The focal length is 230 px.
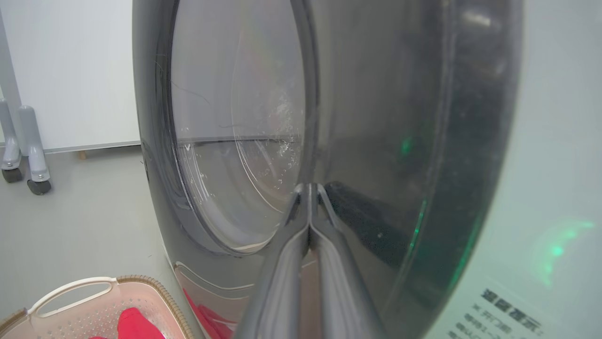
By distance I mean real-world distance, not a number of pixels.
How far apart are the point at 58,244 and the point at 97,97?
525mm

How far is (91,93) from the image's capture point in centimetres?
78.8

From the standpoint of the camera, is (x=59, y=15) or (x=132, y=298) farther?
(x=59, y=15)

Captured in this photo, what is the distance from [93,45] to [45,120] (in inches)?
11.55

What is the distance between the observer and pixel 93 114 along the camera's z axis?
0.815m

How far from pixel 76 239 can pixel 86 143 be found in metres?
0.421

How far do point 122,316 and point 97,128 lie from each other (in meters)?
0.794

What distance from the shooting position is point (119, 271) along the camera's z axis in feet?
1.791

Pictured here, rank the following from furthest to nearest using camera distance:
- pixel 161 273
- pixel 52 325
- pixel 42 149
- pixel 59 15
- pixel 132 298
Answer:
pixel 42 149 → pixel 59 15 → pixel 161 273 → pixel 132 298 → pixel 52 325

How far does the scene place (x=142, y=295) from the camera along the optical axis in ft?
1.193

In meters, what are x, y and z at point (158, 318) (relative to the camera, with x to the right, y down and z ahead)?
(-0.227, 0.208, 0.363)

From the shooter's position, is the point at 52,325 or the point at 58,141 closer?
the point at 52,325

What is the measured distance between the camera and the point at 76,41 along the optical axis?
2.318 ft

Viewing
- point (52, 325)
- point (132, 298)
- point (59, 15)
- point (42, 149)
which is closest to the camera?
point (52, 325)

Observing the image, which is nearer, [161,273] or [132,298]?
[132,298]

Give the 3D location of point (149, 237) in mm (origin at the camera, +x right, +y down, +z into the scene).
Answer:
(-436, 144, 663)

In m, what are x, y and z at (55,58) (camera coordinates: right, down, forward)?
(-0.766, -0.401, 0.687)

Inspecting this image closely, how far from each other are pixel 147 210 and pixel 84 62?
53.3cm

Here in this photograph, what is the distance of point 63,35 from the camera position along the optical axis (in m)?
0.677

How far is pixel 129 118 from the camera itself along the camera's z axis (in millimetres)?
902

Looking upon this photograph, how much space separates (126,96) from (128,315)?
32.89 inches

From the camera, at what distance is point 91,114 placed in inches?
32.04

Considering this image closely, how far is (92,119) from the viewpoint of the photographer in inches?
32.21
